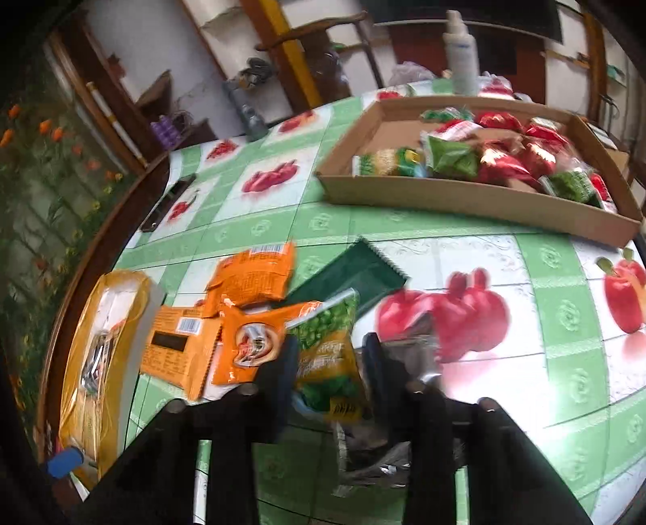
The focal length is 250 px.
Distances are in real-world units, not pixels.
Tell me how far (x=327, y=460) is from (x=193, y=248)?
0.280 metres

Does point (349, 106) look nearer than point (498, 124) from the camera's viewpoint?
No

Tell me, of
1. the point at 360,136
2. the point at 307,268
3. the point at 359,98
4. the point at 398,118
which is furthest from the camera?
the point at 359,98

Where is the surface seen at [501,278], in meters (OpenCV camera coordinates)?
(0.117, 0.000, 0.141)

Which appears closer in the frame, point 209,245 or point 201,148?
point 209,245

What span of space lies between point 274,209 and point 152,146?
153.0 centimetres

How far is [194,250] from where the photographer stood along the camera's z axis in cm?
27.8

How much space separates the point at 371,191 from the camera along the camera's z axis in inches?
7.76

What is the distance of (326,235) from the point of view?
21.4 cm

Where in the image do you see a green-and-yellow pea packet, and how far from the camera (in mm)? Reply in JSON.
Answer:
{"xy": [331, 347], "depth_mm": 112}

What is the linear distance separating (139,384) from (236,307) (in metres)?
0.164

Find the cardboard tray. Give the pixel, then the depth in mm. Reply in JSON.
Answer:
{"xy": [464, 198], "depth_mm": 159}

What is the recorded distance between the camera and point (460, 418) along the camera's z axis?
0.063 metres

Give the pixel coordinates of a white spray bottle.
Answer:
[460, 49]

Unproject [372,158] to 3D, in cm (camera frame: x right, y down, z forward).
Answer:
(4.2, -11.8, 22.2)

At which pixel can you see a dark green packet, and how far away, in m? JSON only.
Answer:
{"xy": [351, 275], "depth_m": 0.171}

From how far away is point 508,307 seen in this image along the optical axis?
12.9cm

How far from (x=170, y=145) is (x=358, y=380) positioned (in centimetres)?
164.5

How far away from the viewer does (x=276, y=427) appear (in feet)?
0.236

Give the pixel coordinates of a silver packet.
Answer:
(408, 351)

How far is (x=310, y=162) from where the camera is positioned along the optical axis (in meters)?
0.302

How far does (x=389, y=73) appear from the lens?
1.009 meters
